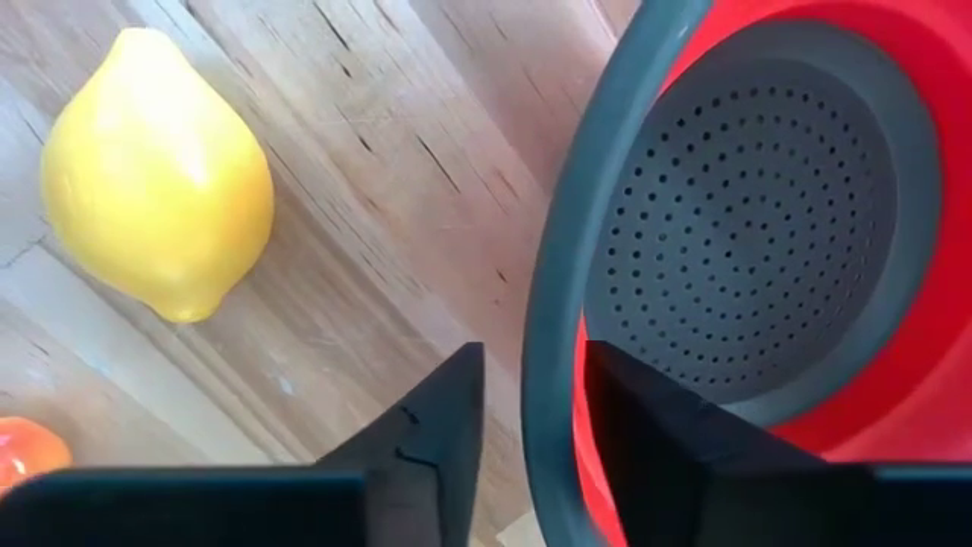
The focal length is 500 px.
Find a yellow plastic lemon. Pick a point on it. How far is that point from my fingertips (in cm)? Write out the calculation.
Where the fingertips would meet: at (543, 358), depth ≈ 10.9 cm
Yellow plastic lemon: at (155, 172), depth ≈ 11.0 cm
Forward = object depth - fingertip depth = 11.0 - 10.9 = 0.1 cm
Right of the fingertips ≈ -8.7 cm
Down from the fingertips ≈ -4.1 cm
Total distance = sqrt(forward^2 + right^2 + down^2) = sqrt(0.1^2 + (-8.7)^2 + (-4.1)^2) = 9.6 cm
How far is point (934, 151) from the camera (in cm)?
16.4
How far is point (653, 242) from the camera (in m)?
0.163
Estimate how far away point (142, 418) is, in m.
0.162
